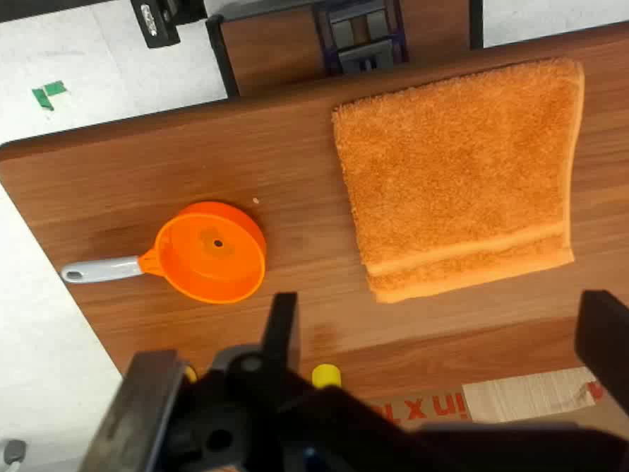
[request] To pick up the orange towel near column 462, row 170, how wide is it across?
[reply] Roughly 18.0 centimetres.
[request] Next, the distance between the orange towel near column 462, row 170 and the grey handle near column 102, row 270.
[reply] Roughly 31.7 centimetres.
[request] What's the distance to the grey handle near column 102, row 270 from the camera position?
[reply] Roughly 45.1 centimetres.
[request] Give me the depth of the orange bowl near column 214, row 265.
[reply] Roughly 46.1 centimetres.
